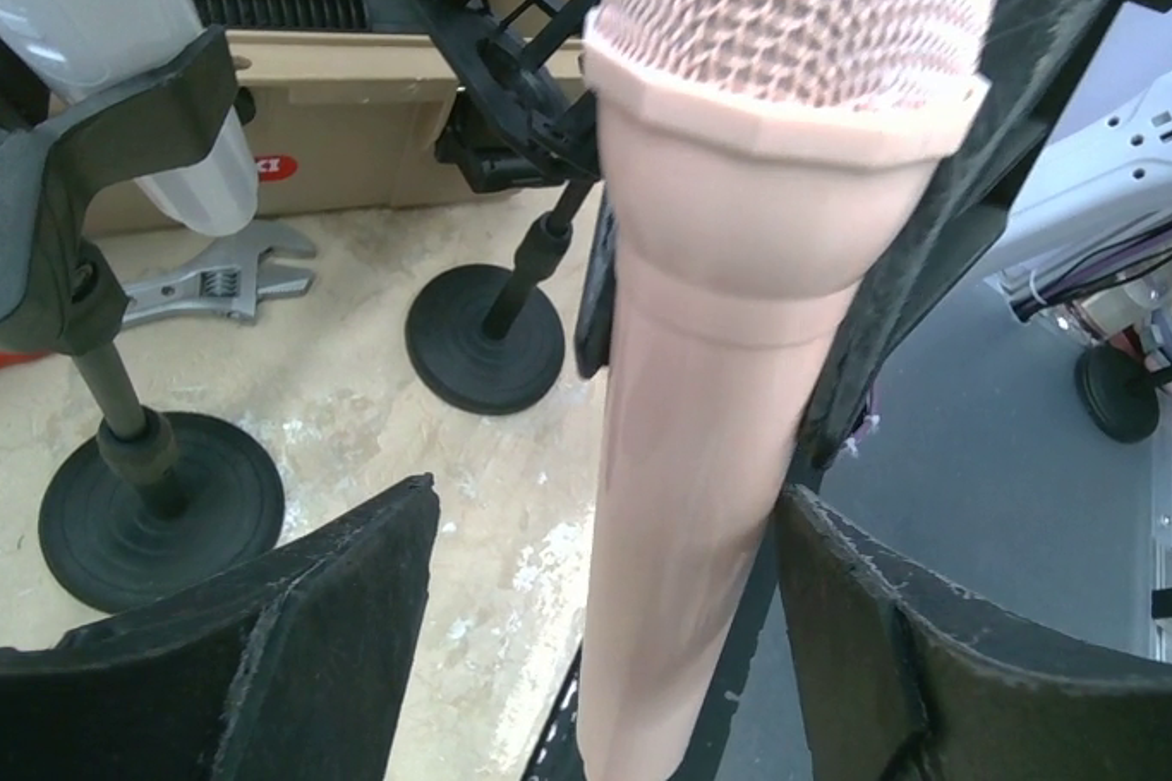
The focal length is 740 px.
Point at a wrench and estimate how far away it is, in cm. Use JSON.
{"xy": [227, 278], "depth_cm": 44.1}
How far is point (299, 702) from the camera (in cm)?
8.4
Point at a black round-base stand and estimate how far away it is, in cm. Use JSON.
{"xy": [1112, 378], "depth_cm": 79.0}
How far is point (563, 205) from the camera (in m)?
0.372
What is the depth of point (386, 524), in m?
0.114
